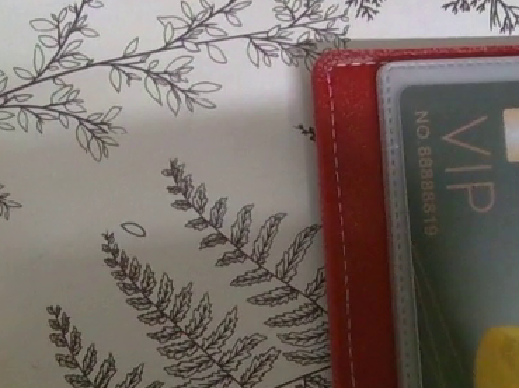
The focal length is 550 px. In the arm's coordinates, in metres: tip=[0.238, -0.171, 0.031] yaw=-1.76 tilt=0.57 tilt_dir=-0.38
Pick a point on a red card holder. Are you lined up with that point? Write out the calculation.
Red card holder: at (345, 74)
Going straight down, the gripper lands at: (235, 325)
Offset right in the picture ≈ 0.023 m
Offset up in the picture ≈ 0.050 m
Picture right, in the arm's axes = (cos(yaw), sin(yaw)) = (cos(-1.76), sin(-1.76)) = (-0.188, -0.982)
Picture up, in the arm's axes = (-sin(yaw), cos(yaw)) = (0.982, -0.188)
Move = offset right · picture right + offset up · picture up = 0.023 · (-0.188, -0.982) + 0.050 · (0.982, -0.188) = (0.045, -0.032) m
Goal = tip + move = (0.238, -0.171) + (0.045, -0.032) = (0.283, -0.203) m
Length of the move = √(0.045² + (-0.032)²) = 0.055 m
Lined up (within 0.02 m)? 0.055 ≥ 0.02, so no
